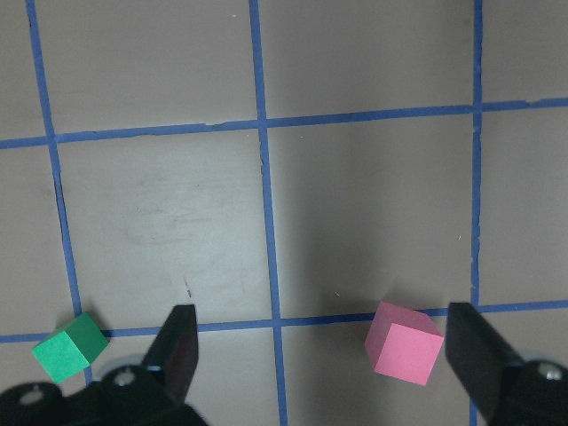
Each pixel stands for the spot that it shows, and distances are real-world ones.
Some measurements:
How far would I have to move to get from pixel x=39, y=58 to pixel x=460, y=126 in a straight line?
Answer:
18.4 inches
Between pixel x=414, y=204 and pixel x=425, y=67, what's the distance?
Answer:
6.0 inches
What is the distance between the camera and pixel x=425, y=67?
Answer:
17.7 inches
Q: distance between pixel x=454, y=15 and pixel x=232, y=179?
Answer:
11.7 inches
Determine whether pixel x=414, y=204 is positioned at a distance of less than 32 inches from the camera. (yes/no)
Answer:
yes
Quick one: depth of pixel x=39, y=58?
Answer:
17.7 inches
